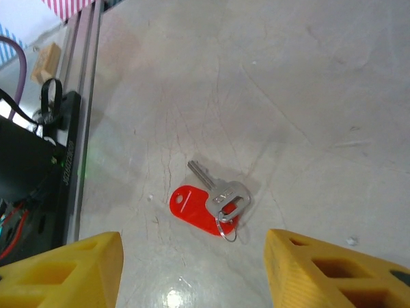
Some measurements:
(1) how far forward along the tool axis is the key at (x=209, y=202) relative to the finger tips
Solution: About 6.2 centimetres.
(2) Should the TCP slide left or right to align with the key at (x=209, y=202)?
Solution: Right.
